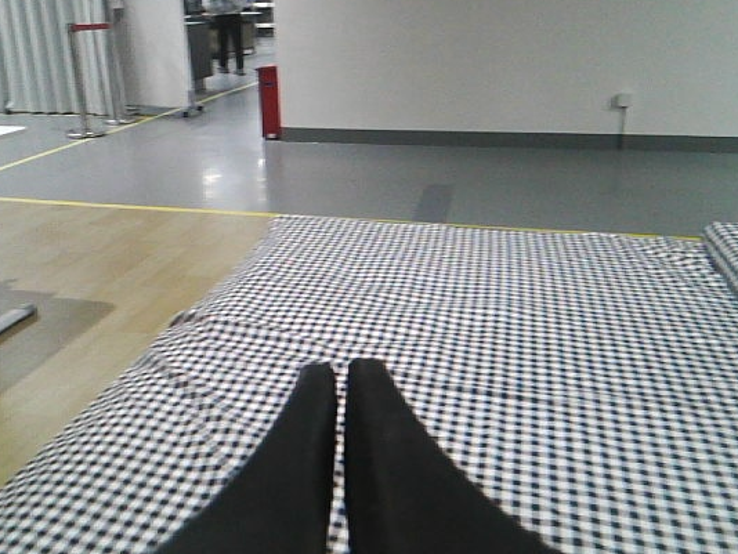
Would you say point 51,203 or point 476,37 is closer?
point 51,203

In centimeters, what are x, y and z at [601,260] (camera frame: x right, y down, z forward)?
(49.6, -3.7, 148.6)

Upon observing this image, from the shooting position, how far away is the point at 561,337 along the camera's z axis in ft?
3.790

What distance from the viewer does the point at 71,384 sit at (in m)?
1.985

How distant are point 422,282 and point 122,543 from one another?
0.790 metres

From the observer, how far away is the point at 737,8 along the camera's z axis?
4.240 metres

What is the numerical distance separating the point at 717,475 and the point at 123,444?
2.377 feet

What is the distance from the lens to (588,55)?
4.544m

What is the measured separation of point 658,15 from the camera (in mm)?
4354

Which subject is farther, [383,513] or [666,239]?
[666,239]

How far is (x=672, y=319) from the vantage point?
3.991 ft

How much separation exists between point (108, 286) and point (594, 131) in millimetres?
3462

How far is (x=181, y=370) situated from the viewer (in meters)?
1.058

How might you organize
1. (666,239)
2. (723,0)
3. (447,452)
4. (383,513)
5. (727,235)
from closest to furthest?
(383,513) < (447,452) < (727,235) < (666,239) < (723,0)

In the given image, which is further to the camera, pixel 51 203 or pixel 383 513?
pixel 51 203

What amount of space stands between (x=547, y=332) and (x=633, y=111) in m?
3.942

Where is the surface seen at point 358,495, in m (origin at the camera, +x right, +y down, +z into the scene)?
(-0.002, 0.030, 0.097)

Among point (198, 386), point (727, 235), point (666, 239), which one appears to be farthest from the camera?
point (666, 239)

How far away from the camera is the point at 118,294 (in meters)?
2.557

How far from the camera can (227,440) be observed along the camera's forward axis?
0.893 metres

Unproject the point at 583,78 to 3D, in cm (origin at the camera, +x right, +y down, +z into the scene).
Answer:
(144.1, -133.9, 460.6)

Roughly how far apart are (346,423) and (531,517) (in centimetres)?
73.4

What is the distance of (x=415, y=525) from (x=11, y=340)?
8.124ft
